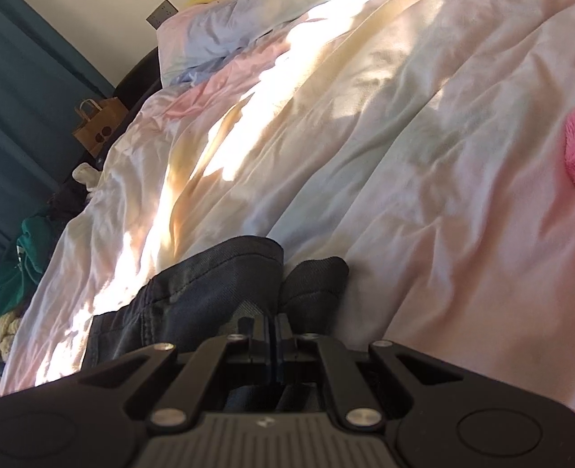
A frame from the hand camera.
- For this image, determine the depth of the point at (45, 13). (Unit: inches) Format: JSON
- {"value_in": 48.6}
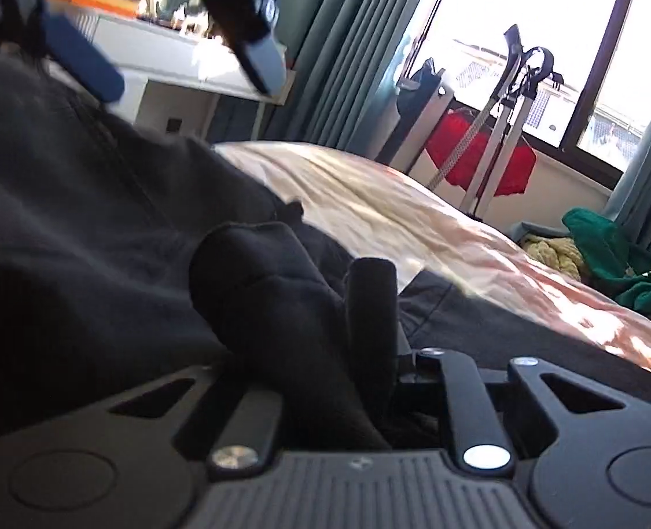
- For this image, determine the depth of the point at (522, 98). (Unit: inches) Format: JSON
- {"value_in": 43.2}
